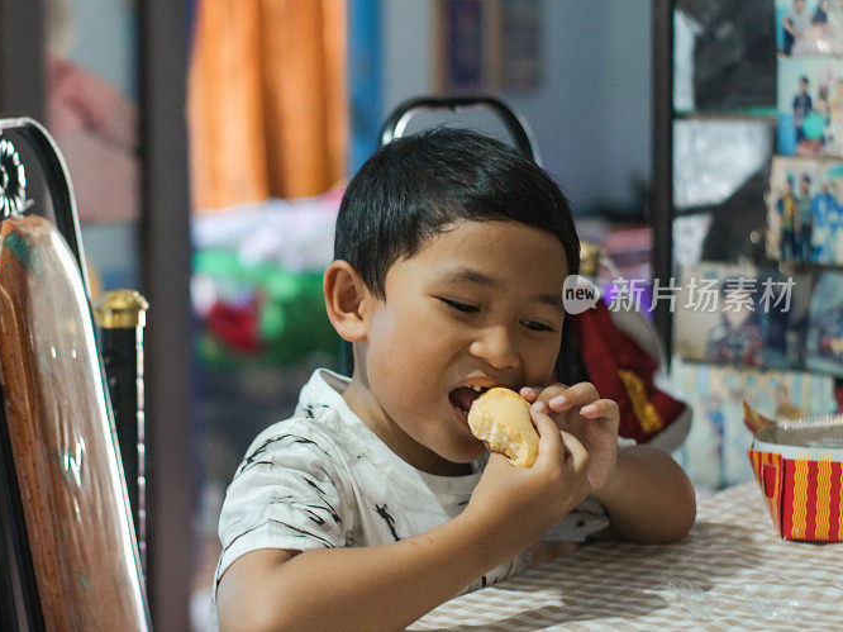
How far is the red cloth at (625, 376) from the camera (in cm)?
194.9
